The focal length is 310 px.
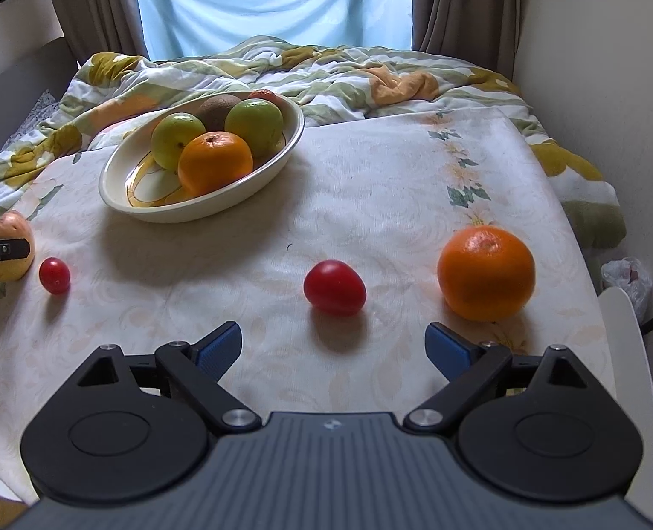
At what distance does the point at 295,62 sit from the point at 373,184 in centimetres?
91.7

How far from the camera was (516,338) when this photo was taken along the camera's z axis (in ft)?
0.521

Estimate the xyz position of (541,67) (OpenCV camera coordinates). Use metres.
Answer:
(0.727, -0.657, 0.731)

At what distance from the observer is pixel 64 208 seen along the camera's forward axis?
0.260 m

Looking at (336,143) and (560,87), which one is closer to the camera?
(336,143)

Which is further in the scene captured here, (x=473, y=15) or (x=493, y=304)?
(x=473, y=15)

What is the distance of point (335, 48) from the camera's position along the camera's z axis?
0.958 m

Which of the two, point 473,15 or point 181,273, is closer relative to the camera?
point 181,273

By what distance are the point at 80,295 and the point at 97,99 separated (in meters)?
1.020

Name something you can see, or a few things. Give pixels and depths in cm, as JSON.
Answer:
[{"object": "cherry tomato", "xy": [334, 288], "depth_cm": 16.6}]

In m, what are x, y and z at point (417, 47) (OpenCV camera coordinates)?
(0.390, -0.932, 1.093)

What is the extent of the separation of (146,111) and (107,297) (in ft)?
2.667

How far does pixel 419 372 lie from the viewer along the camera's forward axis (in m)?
0.155

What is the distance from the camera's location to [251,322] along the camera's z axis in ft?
0.583

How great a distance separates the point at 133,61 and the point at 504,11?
4.490 ft

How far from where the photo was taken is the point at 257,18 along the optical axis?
3.578 ft

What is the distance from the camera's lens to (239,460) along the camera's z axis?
0.046 m

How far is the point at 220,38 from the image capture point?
1165mm
